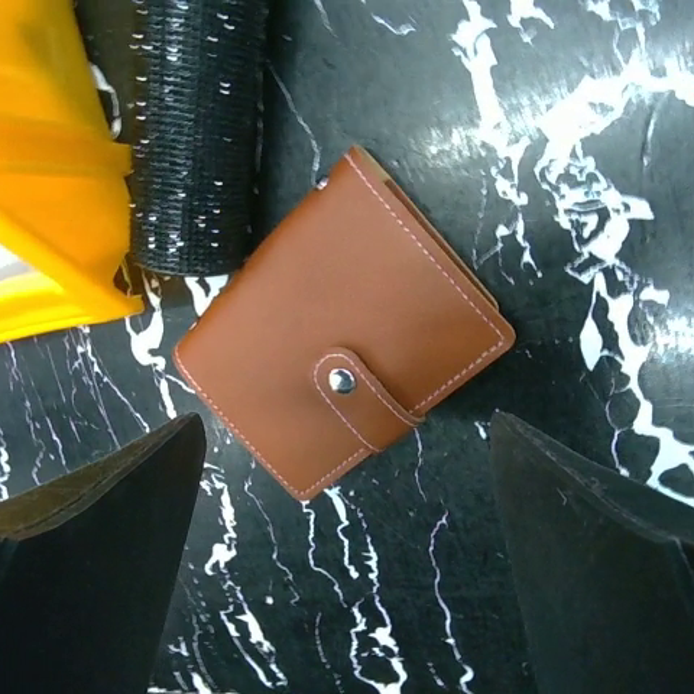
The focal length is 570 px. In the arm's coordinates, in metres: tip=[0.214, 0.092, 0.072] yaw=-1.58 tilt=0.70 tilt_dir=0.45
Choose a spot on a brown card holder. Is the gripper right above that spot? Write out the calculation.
Brown card holder: at (354, 318)
Going straight down, the gripper lands at: (389, 385)
Gap right in the picture ≈ -0.012 m
Gap up in the picture ≈ 0.022 m
Picture right, in the arm's axes = (cos(yaw), sin(yaw)) = (cos(-1.58), sin(-1.58)) = (-0.009, -1.000)
Picture up, in the arm's axes = (-sin(yaw), cos(yaw)) = (1.000, -0.009)
Move = gap right * picture right + gap up * picture up = -0.012 * (-0.009, -1.000) + 0.022 * (1.000, -0.009) = (0.022, 0.012) m
New position = tip + move = (0.214, 0.092) + (0.022, 0.012) = (0.236, 0.104) m
Length of the move = sqrt(0.022^2 + 0.012^2) = 0.025 m
Lined up (within 0.02 m)? 0.025 >= 0.02, so no
